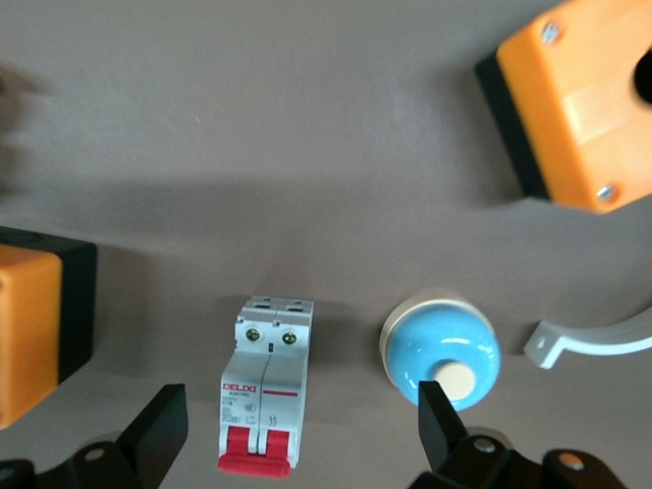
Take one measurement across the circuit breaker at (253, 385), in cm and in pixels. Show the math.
Physical size ≈ 3.7 cm
Opposite edges: (221, 382), (305, 390)
Size in pixels = √((305 - 221)² + (390 - 382)²) = 84 px
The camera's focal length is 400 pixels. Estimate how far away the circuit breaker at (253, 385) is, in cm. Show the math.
Distance = focal length · physical size / size in pixels = 400 · 3.7 / 84 = 17.6 cm
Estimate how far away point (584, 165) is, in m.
0.15
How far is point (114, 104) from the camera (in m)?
0.21
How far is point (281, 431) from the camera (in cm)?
17.5
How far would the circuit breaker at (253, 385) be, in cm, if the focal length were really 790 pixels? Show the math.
Distance = focal length · physical size / size in pixels = 790 · 3.7 / 84 = 34.8 cm
